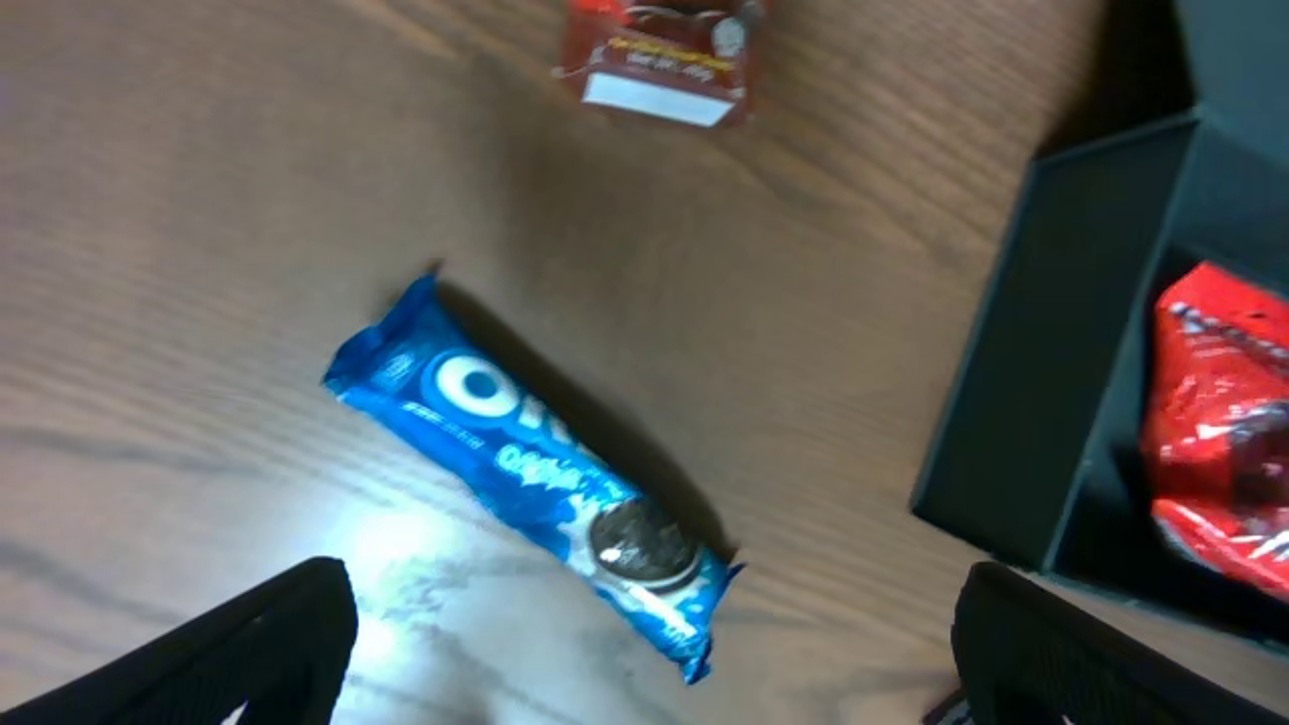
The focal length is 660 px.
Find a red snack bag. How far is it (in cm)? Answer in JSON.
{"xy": [659, 57], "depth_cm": 23.3}
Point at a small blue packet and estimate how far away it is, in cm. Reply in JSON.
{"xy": [409, 373], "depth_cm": 22.6}
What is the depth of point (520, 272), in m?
0.270
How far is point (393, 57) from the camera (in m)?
0.254
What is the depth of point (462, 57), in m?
0.259
